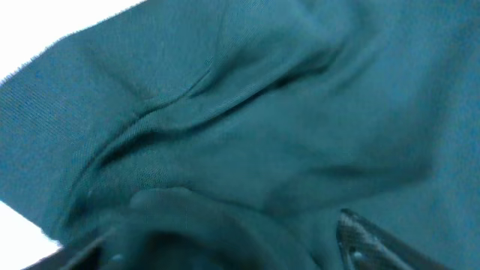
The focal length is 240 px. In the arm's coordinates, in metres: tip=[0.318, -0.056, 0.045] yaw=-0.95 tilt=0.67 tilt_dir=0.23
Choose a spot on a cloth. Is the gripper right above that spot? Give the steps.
Cloth: pixel (287, 107)
Where the gripper would land: (214, 205)
Offset right in the picture ≈ 0.050 m
Offset up in the picture ≈ 0.064 m
Picture right, in the arm's axes = (cos(yaw), sin(yaw)) = (cos(-0.95), sin(-0.95)) = (0.582, -0.813)
Picture up, in the arm's axes = (-sin(yaw), cos(yaw)) = (0.813, 0.582)
Move = offset right × picture right + offset up × picture up = 0.050 × (0.582, -0.813) + 0.064 × (0.813, 0.582) = (0.081, -0.003) m
Target = tip + move = (0.318, -0.056) + (0.081, -0.003) = (0.399, -0.059) m
Length of the move = √(0.081² + (-0.003)²) = 0.081 m
Lined up (within 0.02 m)? 0.081 ≥ 0.02, so no
